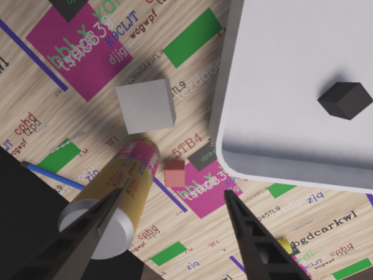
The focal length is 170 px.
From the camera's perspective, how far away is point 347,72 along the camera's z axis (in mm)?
203

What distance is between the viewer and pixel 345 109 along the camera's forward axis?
18.8cm

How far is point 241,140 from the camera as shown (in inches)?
9.16

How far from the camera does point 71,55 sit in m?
0.200

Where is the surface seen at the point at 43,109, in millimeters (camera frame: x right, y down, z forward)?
(-188, -40, 222)

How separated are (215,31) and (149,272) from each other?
1.565 meters

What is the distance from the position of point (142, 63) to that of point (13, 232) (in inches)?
24.04

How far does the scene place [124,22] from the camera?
188 mm

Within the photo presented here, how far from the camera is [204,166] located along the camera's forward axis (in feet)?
0.821

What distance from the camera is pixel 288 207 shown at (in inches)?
10.83

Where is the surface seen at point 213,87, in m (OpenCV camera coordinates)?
(0.035, -0.066, 0.212)

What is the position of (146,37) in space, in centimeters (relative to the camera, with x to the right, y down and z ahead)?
(-4.7, -11.9, 19.3)

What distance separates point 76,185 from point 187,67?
23.1cm

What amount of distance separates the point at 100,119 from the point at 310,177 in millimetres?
271

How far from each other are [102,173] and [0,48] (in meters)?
0.209

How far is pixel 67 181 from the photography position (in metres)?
0.252

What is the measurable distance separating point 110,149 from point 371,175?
0.357 meters

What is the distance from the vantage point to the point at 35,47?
197 mm
